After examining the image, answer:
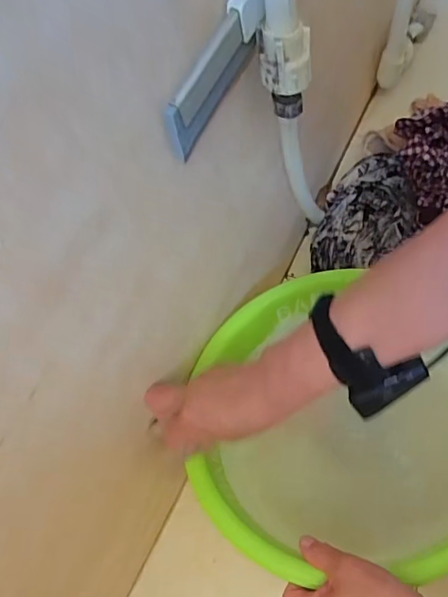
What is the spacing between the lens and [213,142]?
495 millimetres

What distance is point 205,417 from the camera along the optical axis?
398 millimetres

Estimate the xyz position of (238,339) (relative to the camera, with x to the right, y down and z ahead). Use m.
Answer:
(0.021, 0.053, 0.537)

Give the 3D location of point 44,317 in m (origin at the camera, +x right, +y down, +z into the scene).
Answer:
(-0.107, 0.020, 0.336)

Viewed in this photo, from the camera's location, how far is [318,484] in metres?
0.49

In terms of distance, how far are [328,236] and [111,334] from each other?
1.245ft

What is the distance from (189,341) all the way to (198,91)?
0.22m

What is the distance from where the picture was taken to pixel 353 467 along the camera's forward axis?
0.49 meters

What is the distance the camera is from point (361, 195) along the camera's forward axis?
69.9cm

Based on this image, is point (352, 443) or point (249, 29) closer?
point (249, 29)

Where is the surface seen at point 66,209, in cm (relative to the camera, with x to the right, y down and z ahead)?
(-8.9, -4.5, 34.0)

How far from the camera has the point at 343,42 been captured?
78.1 cm

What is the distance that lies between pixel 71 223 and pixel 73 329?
0.07 metres

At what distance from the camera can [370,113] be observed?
927mm

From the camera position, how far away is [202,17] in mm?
424

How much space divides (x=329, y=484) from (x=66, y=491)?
26.5cm

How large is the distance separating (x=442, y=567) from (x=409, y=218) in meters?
0.50

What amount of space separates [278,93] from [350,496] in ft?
1.34

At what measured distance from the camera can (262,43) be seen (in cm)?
47.5
